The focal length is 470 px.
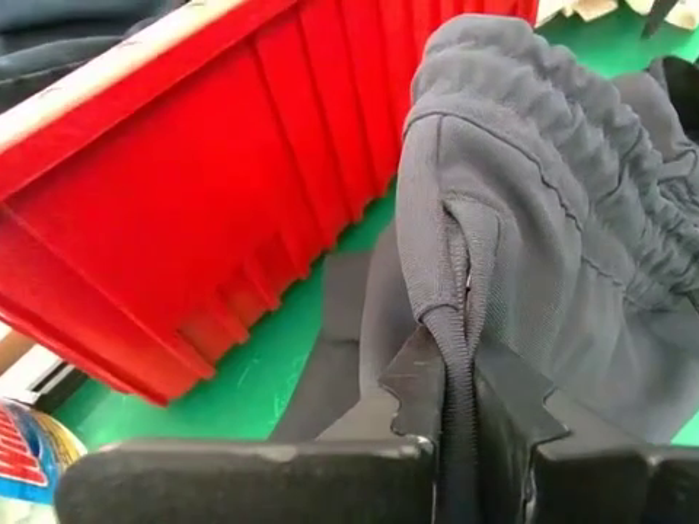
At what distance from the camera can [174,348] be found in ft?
0.963

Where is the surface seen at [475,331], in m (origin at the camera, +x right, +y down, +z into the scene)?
(0.025, 0.014, 0.091)

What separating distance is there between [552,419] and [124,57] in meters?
0.197

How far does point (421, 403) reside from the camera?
0.068 m

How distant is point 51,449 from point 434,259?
0.326m

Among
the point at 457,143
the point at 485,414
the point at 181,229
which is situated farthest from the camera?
the point at 181,229

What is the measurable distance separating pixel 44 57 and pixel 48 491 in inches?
10.79

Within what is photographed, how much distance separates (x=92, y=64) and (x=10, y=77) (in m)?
0.185

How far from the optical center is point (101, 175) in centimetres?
20.6

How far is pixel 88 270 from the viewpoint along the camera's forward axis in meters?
0.224

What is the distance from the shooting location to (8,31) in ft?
1.167

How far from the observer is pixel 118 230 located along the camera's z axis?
0.226 metres

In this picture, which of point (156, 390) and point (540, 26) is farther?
point (540, 26)

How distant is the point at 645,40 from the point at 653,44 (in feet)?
0.033

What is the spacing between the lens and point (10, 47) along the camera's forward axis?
0.354 metres

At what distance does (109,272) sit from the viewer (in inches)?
9.20

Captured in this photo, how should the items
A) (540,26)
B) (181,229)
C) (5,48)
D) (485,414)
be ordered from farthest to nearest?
1. (540,26)
2. (5,48)
3. (181,229)
4. (485,414)

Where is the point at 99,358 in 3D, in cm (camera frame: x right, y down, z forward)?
(-13.4, 5.2, 26.6)

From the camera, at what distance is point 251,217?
294 mm

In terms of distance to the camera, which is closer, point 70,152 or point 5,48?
point 70,152

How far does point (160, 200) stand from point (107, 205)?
0.026 meters

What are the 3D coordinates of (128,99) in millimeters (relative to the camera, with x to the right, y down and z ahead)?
(-84, -62, 188)

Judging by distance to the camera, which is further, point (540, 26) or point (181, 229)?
point (540, 26)
